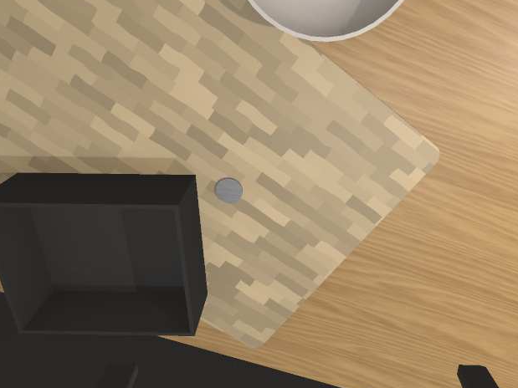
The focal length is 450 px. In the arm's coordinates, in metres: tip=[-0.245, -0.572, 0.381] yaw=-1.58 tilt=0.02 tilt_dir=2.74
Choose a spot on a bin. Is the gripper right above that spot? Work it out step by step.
Bin: pixel (101, 253)
Going straight down, the gripper lands at: (302, 122)
Offset right in the image ≈ -0.199 m
Offset up in the image ≈ -0.136 m
Image right, in the arm's axes = (cos(yaw), sin(yaw)) = (cos(-1.58), sin(-1.58)) = (-0.009, -1.000)
Image up, in the arm's axes = (-sin(yaw), cos(yaw)) = (1.000, -0.009)
Move = offset right * image right + offset up * image up = -0.199 * (-0.009, -1.000) + (-0.136) * (1.000, -0.009) = (-0.134, 0.200) m
Goal = tip + move = (-0.245, -0.572) + (-0.134, 0.200) = (-0.379, -0.372) m
Length of the move = sqrt((-0.134)^2 + 0.200^2) = 0.241 m
Lined up (within 0.02 m)? 0.241 >= 0.02, so no
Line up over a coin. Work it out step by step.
Coin: pixel (228, 190)
Going straight down, the gripper lands at: (302, 122)
Offset right in the image ≈ -0.067 m
Offset up in the image ≈ -0.065 m
Image right, in the arm's axes = (cos(yaw), sin(yaw)) = (cos(-1.58), sin(-1.58)) = (-0.009, -1.000)
Image up, in the arm's axes = (-sin(yaw), cos(yaw)) = (1.000, -0.009)
Move = offset right * image right + offset up * image up = -0.067 * (-0.009, -1.000) + (-0.065) * (1.000, -0.009) = (-0.064, 0.068) m
Goal = tip + move = (-0.245, -0.572) + (-0.064, 0.068) = (-0.309, -0.504) m
Length of the move = sqrt((-0.064)^2 + 0.068^2) = 0.093 m
Lined up before moving (within 0.02 m)? 0.093 >= 0.02, so no
